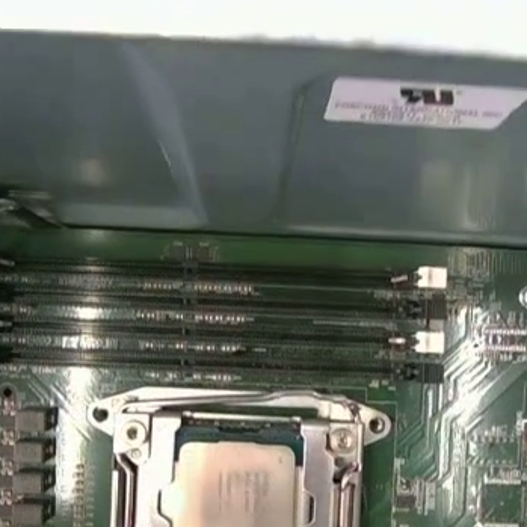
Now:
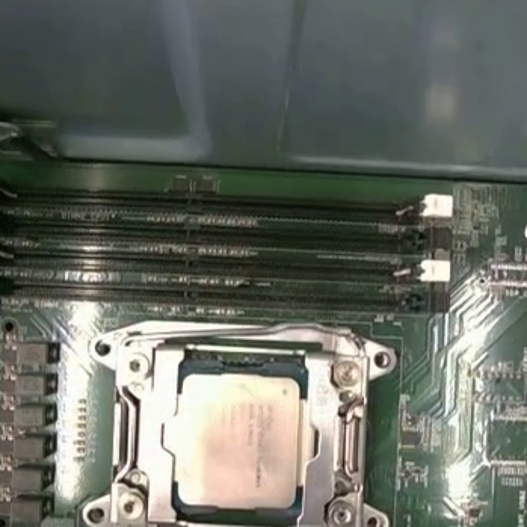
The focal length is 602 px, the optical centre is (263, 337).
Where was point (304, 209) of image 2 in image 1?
[300, 275]
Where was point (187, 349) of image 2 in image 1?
[184, 416]
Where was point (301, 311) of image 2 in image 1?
[297, 377]
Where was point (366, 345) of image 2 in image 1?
[361, 411]
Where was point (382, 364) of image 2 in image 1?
[377, 429]
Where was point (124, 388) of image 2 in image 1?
[122, 455]
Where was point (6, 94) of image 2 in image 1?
[3, 177]
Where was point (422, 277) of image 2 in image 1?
[416, 347]
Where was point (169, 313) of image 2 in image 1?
[166, 379]
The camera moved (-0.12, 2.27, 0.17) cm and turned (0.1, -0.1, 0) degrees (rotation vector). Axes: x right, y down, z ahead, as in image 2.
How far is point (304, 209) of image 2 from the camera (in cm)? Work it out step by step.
Same point in image 1: (300, 275)
Lens distortion: small
Corrected for the turn = (300, 275) rotated by (-0.1, 0.1, 0) degrees = (301, 276)
Shift in y = 276 - 209 = 67 px
Pixels from centre = 276 - 337 = -61 px
Depth = (focal length × move down - pixels from centre × move ahead) / shift = (602 × 2.27 - (-61) × 0.17) / 67 = (1366.54 - (-10.37)) / 67 = 1376.91 / 67 = 20.6 cm
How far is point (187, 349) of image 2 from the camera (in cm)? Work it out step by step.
Same point in image 1: (184, 416)
Lens distortion: small
Corrected for the turn = (184, 416) rotated by (-0.1, 0.1, 0) degrees = (185, 417)
Shift in y = 417 - 349 = 68 px
Pixels from centre = 417 - 337 = 80 px
Depth = (focal length × move down - pixels from centre × move ahead) / shift = (602 × 2.27 - 80 × 0.17) / 68 = (1366.54 - 13.6) / 68 = 1352.94 / 68 = 19.9 cm
